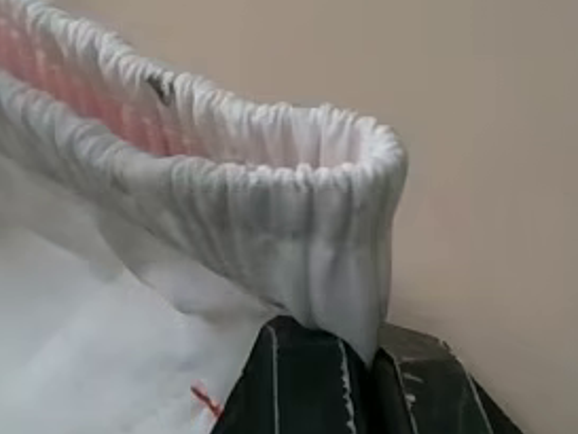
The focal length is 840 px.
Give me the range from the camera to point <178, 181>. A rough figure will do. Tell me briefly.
I'd say 8 cm.
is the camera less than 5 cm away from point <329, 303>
no
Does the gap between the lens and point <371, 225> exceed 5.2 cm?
yes
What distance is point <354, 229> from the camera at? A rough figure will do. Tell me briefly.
7 cm, roughly.
